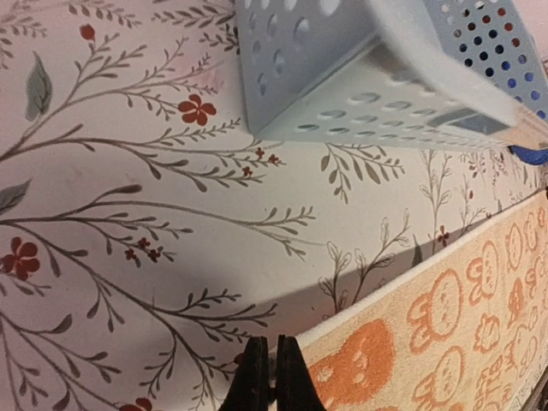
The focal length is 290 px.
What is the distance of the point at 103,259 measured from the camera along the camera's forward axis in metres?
0.091

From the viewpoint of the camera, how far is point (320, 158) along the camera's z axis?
135 mm

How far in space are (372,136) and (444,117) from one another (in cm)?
3.7

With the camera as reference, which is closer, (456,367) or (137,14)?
(137,14)

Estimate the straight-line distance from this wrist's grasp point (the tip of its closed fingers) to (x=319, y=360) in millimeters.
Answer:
36

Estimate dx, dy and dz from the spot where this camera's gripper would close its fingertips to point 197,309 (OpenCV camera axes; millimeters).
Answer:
(-28, -11, 9)

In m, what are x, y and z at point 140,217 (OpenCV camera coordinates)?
(-0.047, 0.006, 0.099)

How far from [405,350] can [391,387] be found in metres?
0.023

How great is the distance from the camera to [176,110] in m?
0.109

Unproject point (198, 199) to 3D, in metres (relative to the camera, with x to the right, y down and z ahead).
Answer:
(-0.028, -0.001, 0.109)

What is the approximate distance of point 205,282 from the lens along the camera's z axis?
0.106m

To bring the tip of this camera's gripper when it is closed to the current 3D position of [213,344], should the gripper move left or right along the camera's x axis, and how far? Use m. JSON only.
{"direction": "left", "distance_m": 0.023}

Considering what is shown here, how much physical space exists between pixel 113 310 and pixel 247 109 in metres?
0.095

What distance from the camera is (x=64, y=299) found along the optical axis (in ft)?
0.271

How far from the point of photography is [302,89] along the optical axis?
74 mm

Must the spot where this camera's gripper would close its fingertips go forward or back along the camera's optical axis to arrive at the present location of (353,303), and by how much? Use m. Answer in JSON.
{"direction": "forward", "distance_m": 0.039}

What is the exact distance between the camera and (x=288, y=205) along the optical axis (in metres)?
0.124

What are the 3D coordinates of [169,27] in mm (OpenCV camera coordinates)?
(-46, -79, 111)

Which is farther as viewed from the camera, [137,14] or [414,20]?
[414,20]

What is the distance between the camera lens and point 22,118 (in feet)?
0.268

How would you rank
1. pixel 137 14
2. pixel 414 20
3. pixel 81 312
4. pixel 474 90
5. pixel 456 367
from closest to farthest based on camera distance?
pixel 474 90 → pixel 81 312 → pixel 137 14 → pixel 456 367 → pixel 414 20

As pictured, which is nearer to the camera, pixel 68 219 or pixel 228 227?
pixel 68 219

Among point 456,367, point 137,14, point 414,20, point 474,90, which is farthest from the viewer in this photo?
point 414,20

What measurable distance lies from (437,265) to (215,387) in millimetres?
145

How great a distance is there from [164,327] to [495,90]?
0.437 feet

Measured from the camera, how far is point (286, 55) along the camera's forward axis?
0.260 ft

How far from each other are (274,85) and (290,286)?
0.263 feet
